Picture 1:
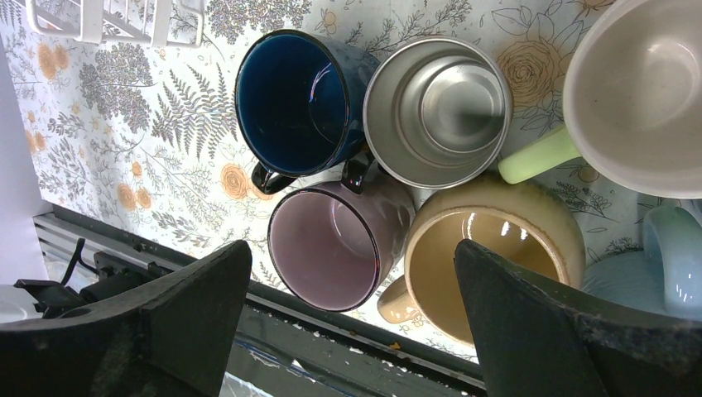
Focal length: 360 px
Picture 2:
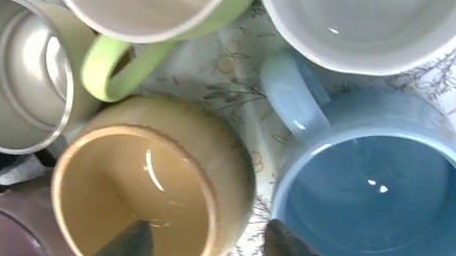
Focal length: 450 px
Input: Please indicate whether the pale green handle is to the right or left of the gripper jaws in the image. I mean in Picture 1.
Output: right
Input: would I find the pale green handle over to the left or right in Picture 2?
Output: left
